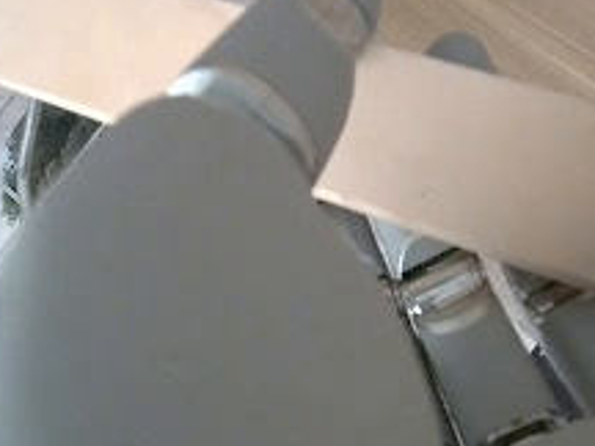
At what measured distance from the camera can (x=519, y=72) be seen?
0.470 meters

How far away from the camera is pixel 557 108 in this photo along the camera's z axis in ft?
0.383

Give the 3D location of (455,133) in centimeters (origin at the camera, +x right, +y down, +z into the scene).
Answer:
(3.1, -1.5, 12.2)

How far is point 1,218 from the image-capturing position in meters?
0.620

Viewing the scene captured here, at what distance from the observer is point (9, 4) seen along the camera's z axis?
0.153 meters

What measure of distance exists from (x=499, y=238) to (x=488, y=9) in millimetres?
364

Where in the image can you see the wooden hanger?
(535, 139)

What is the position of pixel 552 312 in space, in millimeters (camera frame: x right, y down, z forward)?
(50, 16, 118)

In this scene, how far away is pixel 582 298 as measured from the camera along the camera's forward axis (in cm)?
11.6

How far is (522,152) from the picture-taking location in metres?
0.118

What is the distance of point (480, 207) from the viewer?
0.119m

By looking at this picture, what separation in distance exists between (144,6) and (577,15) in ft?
1.088

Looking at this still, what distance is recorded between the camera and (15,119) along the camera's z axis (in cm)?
65.7
